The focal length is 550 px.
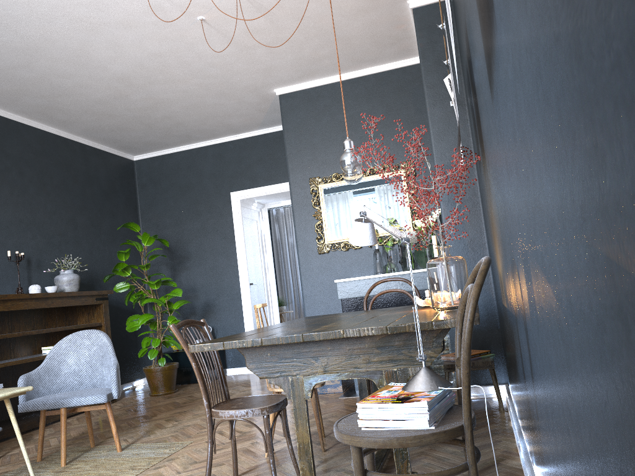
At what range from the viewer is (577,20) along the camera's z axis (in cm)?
51

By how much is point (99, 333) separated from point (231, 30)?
8.21 feet

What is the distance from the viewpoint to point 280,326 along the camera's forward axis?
2790mm

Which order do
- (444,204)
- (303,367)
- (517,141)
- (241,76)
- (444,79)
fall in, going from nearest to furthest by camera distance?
(517,141) → (303,367) → (444,79) → (444,204) → (241,76)

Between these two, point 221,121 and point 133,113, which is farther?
point 221,121

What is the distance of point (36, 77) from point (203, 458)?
357 centimetres

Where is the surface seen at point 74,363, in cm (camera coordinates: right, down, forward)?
(-169, 81, 382)

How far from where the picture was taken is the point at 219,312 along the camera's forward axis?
6967mm

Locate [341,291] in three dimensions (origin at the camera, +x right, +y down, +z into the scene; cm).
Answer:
(21, 39, 476)

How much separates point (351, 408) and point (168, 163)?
14.8 feet

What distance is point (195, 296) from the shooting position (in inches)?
278

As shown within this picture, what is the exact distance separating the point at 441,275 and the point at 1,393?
2.34 meters

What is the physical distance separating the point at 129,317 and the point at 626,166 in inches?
250

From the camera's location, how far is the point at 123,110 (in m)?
5.70

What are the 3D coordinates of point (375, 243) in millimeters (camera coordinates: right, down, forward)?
(230, -12, 2185)

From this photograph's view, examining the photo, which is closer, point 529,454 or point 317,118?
point 529,454

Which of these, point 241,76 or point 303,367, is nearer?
point 303,367

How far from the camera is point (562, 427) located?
3.57 feet

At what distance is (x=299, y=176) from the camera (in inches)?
219

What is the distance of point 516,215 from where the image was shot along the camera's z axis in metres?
1.42

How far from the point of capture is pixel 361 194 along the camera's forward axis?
211 inches

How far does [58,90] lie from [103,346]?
262cm

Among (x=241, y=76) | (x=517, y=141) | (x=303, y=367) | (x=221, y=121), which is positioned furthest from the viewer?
(x=221, y=121)
